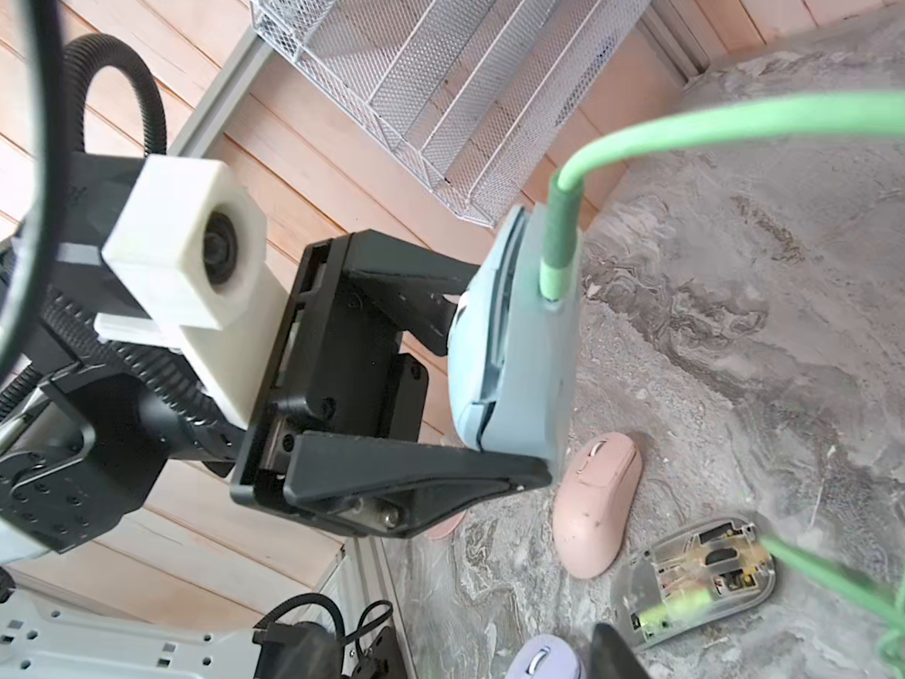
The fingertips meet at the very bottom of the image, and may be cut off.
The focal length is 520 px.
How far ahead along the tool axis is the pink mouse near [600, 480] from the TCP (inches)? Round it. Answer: It's 10 inches.
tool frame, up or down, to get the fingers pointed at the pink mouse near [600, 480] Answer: For pointing at the pink mouse near [600, 480], the required vertical shift in the gripper's frame is down.
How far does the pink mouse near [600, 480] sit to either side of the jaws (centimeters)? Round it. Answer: Roughly 10 centimeters to the right for the pink mouse near [600, 480].
